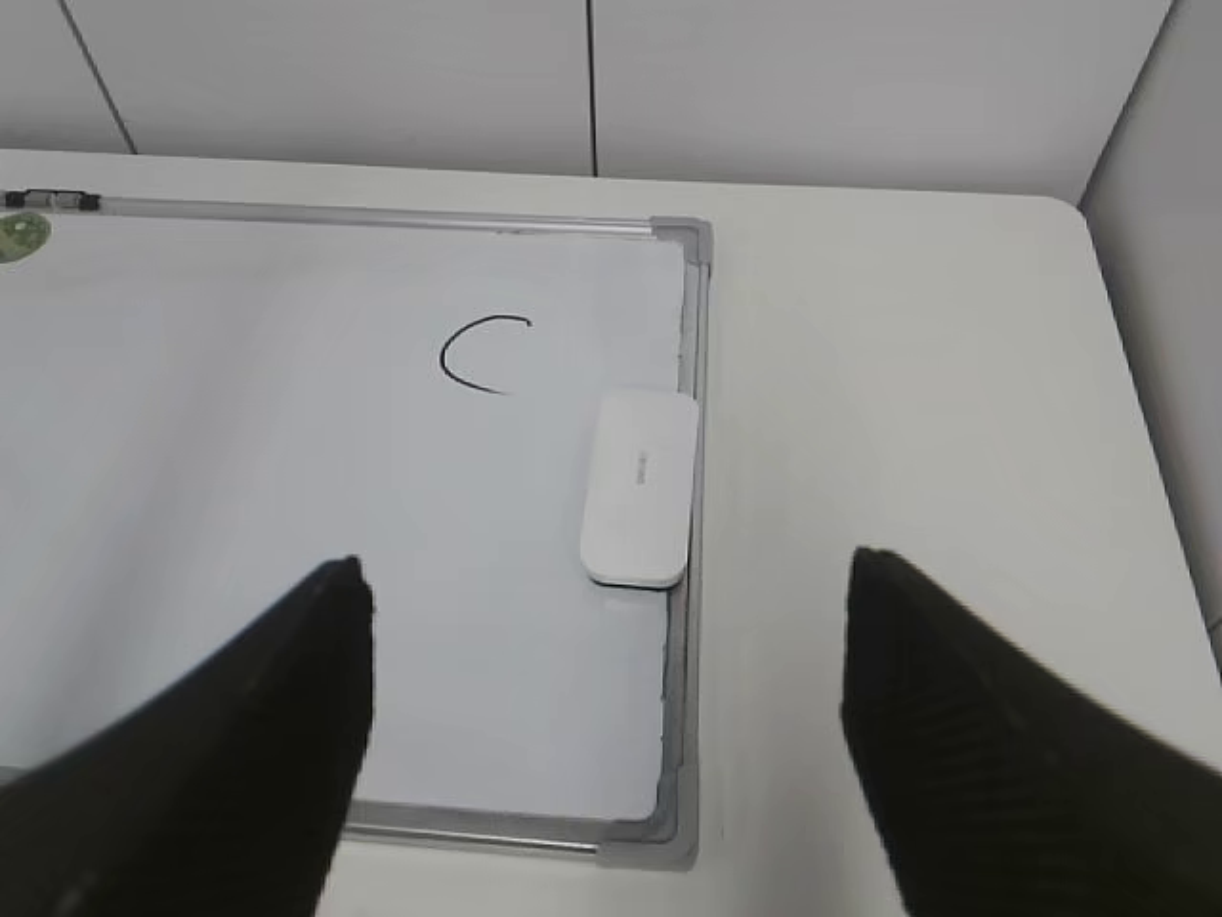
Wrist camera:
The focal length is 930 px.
Prompt: Jaw opening for the eraser at <640, 488>?
(1) 2.9 centimetres (2) 9.4 centimetres (3) 6.3 centimetres (4) 4.3 centimetres
Response: 3

